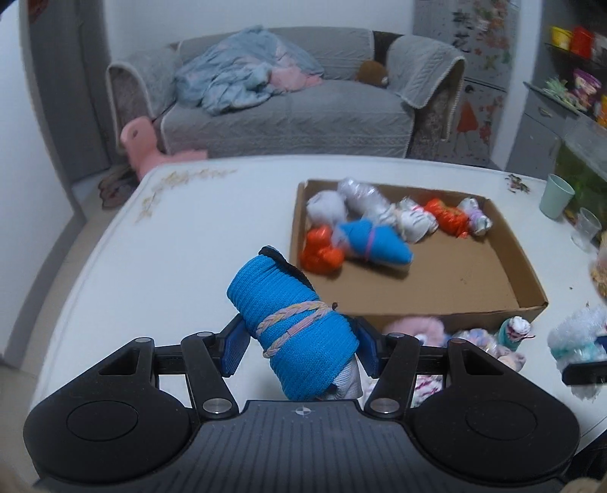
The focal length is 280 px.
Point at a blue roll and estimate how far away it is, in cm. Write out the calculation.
Position in the image: (292, 322)
Edge pixels: (263, 350), (335, 307)
Size in the image = sqrt((335 - 263)^2 + (350 - 307)^2) = 84 px
Actual size: about 4.1 cm
Depth = focal length * actual size / size in the image = 280 * 4.1 / 84 = 13.7 cm
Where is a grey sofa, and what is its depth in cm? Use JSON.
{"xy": [288, 110], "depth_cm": 106.8}
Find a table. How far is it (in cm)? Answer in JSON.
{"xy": [171, 266], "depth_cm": 36.0}
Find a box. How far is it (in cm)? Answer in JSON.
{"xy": [493, 315], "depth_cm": 25.4}
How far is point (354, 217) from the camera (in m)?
0.400
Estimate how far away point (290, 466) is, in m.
0.043
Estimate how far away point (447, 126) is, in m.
1.128
